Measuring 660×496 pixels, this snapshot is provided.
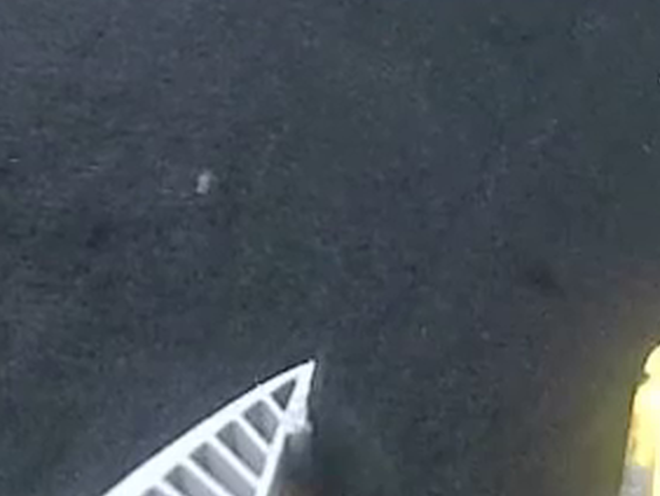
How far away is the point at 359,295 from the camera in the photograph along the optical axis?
32.5 centimetres

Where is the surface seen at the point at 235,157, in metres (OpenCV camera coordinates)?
(-0.031, -0.030, 0.355)

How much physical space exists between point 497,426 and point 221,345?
82 mm

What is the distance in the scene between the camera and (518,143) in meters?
0.39

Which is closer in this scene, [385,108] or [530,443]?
[530,443]

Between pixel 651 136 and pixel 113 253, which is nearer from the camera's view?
pixel 113 253

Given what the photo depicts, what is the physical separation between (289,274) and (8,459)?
0.313 ft

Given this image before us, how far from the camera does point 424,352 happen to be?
315 millimetres

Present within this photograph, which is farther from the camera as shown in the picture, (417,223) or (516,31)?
(516,31)

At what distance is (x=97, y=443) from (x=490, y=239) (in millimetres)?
143

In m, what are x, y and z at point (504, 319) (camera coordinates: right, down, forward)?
(0.054, 0.022, 0.329)

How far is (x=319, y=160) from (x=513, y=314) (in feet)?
0.28

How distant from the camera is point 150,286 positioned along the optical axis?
31.4cm

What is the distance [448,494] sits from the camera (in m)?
0.29

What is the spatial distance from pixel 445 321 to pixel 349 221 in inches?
1.88

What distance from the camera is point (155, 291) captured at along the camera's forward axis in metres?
0.31

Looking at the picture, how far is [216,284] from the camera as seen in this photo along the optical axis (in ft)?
1.04

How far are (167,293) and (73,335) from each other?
29mm

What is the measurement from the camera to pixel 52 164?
34.0 centimetres

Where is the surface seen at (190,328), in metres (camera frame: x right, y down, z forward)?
(-0.039, 0.023, 0.306)

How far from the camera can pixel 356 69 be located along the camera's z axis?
0.40 meters
